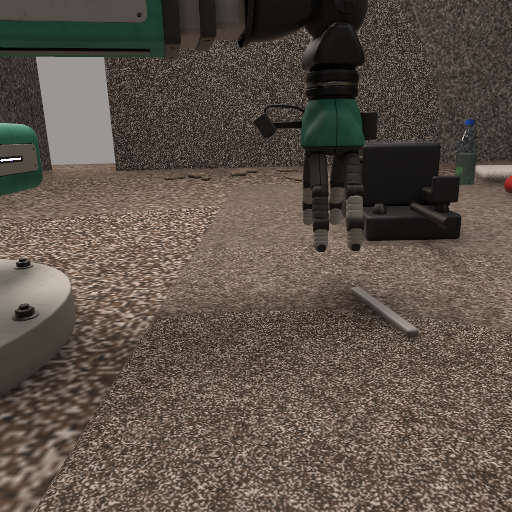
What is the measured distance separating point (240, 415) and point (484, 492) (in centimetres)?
16.4

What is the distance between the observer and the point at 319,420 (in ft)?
1.064

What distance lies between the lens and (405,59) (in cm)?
306.1

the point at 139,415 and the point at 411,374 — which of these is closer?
the point at 139,415

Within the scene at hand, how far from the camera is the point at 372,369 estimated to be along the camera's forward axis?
0.392 metres

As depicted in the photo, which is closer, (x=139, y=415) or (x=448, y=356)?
(x=139, y=415)

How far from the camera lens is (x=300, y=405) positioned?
13.50 inches

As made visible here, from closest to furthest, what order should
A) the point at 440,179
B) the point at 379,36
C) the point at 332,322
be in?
the point at 332,322 < the point at 440,179 < the point at 379,36

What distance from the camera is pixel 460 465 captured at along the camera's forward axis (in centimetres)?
27.7

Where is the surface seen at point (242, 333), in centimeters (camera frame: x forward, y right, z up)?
(47.1, -1.4, -8.3)

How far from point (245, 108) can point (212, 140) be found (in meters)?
0.329

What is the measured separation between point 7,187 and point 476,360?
561mm

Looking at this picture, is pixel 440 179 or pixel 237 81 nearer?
pixel 440 179

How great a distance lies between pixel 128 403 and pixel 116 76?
10.595 ft

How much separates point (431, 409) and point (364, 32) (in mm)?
3210

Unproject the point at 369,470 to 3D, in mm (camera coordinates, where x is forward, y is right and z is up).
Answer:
(275, 71, -133)

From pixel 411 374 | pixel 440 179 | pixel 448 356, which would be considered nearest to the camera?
pixel 411 374

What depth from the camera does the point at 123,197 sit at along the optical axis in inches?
69.71

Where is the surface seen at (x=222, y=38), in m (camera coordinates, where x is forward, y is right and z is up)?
(0.489, -0.037, 0.240)

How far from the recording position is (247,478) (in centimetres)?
27.1

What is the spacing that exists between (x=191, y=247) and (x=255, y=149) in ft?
7.994

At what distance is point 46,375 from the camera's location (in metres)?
0.437

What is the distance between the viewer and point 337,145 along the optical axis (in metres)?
0.482
